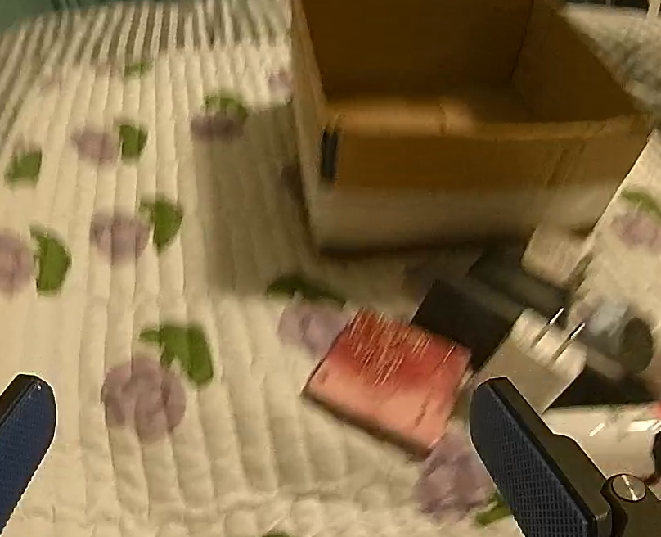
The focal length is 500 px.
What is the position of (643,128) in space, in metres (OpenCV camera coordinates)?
(0.199, -0.082, 0.263)

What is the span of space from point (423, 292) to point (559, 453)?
0.235 meters

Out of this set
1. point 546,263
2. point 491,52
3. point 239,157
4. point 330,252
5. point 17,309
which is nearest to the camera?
point 17,309

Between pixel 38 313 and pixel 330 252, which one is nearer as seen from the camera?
pixel 38 313

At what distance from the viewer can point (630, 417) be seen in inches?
8.01

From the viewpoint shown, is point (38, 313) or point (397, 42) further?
point (397, 42)

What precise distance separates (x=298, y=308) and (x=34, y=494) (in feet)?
0.563

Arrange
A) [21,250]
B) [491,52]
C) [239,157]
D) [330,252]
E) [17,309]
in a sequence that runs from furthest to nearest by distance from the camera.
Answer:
1. [491,52]
2. [239,157]
3. [330,252]
4. [21,250]
5. [17,309]

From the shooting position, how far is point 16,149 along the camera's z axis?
0.302m

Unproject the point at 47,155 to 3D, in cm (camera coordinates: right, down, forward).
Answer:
(-20.2, -8.0, 31.4)

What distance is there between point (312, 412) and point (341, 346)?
0.040 meters

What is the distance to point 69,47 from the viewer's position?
0.464 meters

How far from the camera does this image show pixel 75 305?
0.816 ft

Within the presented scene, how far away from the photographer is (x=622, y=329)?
10.11 inches

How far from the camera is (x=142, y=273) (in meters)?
0.282

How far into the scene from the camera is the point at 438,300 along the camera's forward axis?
0.895ft

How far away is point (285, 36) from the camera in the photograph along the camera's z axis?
50.6 centimetres

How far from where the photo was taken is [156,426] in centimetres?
21.3

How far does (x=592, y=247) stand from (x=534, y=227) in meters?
0.069

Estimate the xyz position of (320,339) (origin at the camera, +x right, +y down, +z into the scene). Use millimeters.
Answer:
(-5, 37, 265)

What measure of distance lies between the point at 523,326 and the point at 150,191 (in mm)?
254

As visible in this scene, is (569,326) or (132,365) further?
(569,326)

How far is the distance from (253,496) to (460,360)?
12.6cm
